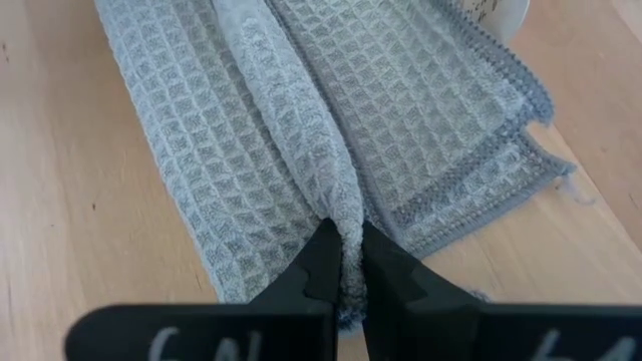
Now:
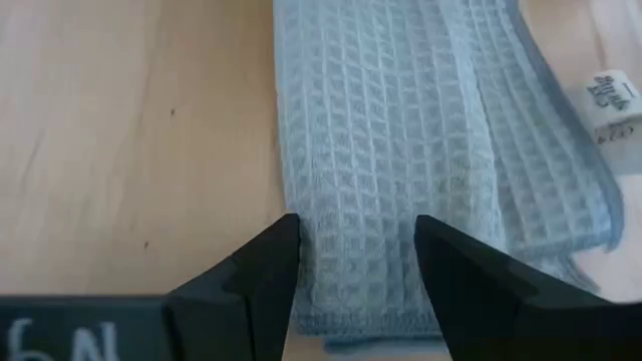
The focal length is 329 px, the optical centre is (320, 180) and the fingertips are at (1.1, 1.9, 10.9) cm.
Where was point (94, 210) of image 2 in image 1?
[68, 315]
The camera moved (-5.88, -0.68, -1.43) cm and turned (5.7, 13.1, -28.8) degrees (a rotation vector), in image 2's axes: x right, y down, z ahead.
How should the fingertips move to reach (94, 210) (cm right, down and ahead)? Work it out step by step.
Match in image 1: (68, 315)
Lens distortion: small
Corrected for the turn = (68, 315) rotated by (-5.7, -13.1, 28.8) degrees = (-149, 190)
Disparity in x = -149 - 94 = -243 px
Pixels from centre = -149 - 320 = -469 px
Depth = (focal length * move right - pixels from centre * move ahead) / disparity = (329 * (-5.88) - (-469) * (-1.43)) / (-243) = (-1934.52 - 670.67) / (-243) = -2605.19 / (-243) = 10.7 cm
Right of the camera ~ -7.5 cm
Down from the camera ~ 1.0 cm
Offset = (right, down, depth) - fingertips = (-7.5, 1.0, 10.7) - (1.1, 1.9, 10.9) = (-8.6, -0.9, -0.2) cm
If I closed now, would that point be between the fingertips? no
